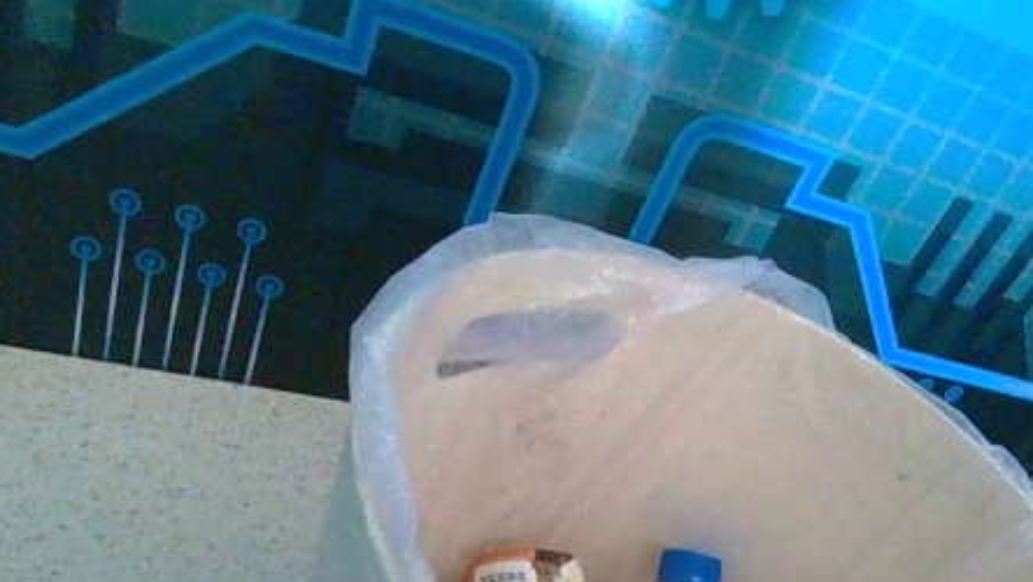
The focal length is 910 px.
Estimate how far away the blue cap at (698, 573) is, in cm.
43.3
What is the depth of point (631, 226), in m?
0.64
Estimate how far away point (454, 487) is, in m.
0.38
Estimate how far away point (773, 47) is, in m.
0.58
